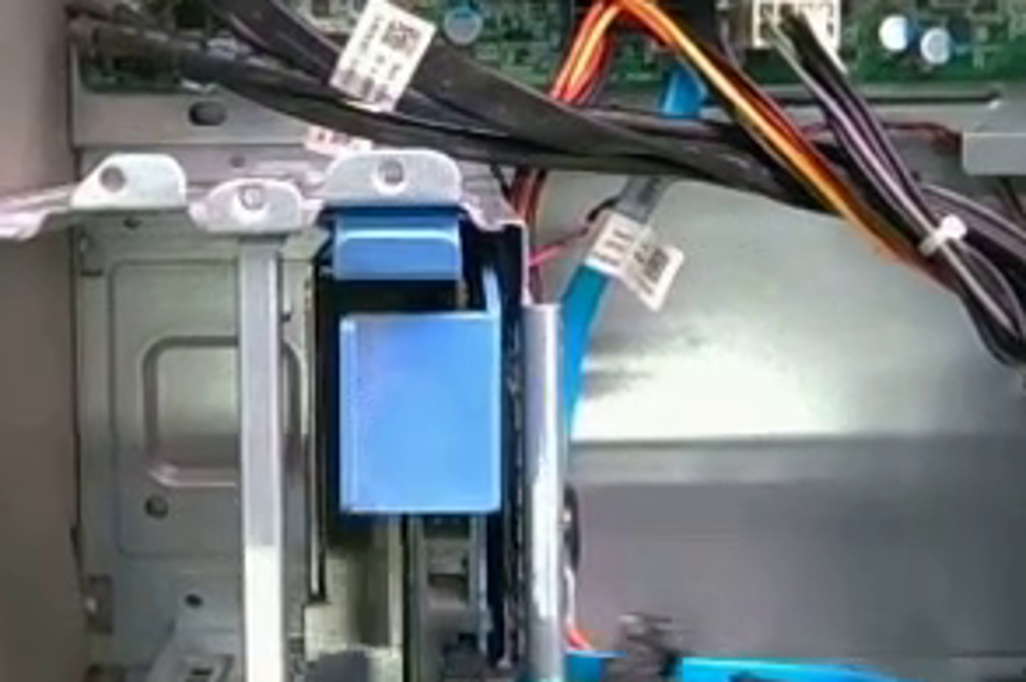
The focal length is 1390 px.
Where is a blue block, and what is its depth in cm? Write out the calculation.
Position in the image: (421, 379)
Edges: (418, 316), (418, 512)
Size in the image = 512 - 316 = 196 px
Actual size ≈ 2.6 cm
Distance = focal length · actual size / size in the image = 1390 · 2.6 / 196 = 18.4 cm
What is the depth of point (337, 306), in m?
0.183
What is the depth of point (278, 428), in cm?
18.2
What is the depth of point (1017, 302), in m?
0.260
